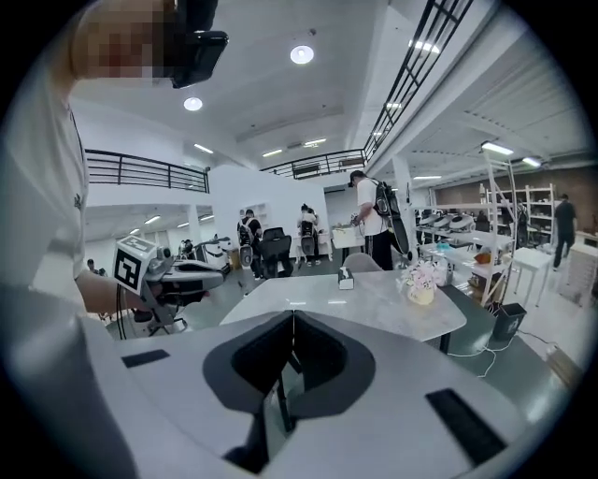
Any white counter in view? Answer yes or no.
yes

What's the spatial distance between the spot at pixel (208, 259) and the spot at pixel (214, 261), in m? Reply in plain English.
0.16 metres or so.

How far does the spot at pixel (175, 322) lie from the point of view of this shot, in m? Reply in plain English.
The depth is 1.65 metres.

